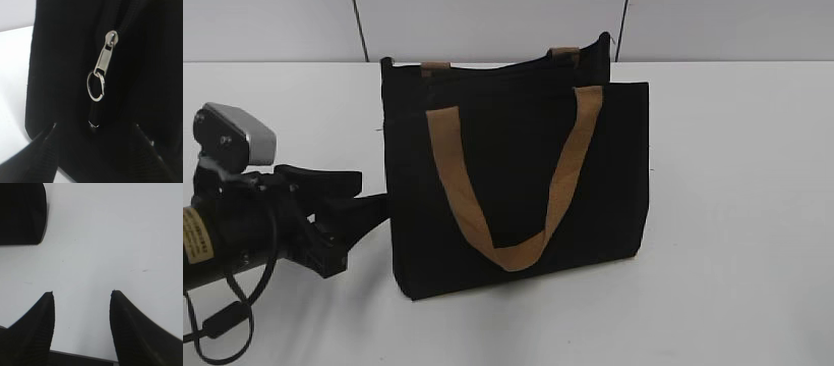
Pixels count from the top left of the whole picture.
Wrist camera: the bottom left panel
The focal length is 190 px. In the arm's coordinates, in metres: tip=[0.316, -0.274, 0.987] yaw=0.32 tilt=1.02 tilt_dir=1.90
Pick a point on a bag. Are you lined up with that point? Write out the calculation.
Bag: pixel (12, 214)
Where the gripper would land if lowered vertically: (82, 358)
Gap right in the picture ≈ -0.132 m
Gap up in the picture ≈ 0.240 m
Picture right, in the arm's axes = (cos(yaw), sin(yaw)) = (cos(0.32), sin(0.32)) = (0.949, 0.315)
Picture up, in the arm's axes = (-sin(yaw), cos(yaw)) = (-0.315, 0.949)
Move = gap right · picture right + gap up · picture up = -0.132 · (0.949, 0.315) + 0.240 · (-0.315, 0.949) = (-0.201, 0.186) m
New position = tip + move = (0.316, -0.274) + (-0.201, 0.186) = (0.115, -0.088) m
Length of the move = √((-0.201)² + 0.186²) = 0.274 m
Lined up (within 0.02 m)? 0.274 ≥ 0.02, so no
